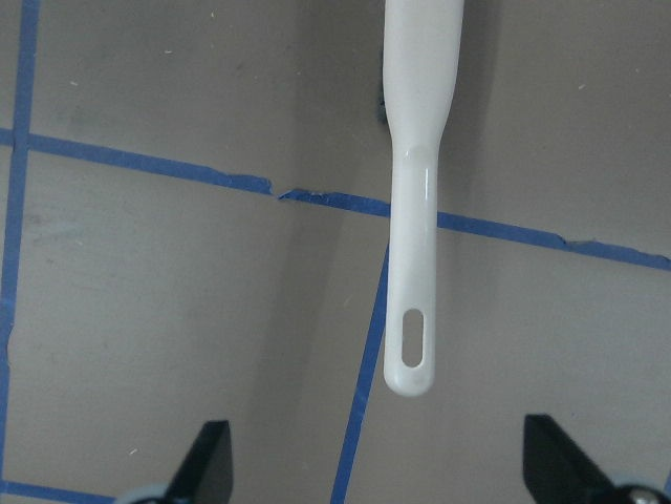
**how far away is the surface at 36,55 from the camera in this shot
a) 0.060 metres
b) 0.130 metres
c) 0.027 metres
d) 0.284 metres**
d) 0.284 metres

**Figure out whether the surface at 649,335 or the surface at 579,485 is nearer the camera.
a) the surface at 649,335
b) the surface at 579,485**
b) the surface at 579,485

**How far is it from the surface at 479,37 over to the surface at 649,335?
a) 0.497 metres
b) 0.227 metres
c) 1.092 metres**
b) 0.227 metres

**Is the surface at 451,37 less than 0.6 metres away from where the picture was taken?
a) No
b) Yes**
b) Yes

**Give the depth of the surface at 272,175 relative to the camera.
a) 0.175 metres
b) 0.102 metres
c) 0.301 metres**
c) 0.301 metres

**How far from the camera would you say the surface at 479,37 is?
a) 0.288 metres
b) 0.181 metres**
a) 0.288 metres

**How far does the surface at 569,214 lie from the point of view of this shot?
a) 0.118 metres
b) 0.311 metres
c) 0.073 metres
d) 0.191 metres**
b) 0.311 metres

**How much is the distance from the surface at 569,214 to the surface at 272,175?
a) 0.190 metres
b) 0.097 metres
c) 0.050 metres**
a) 0.190 metres

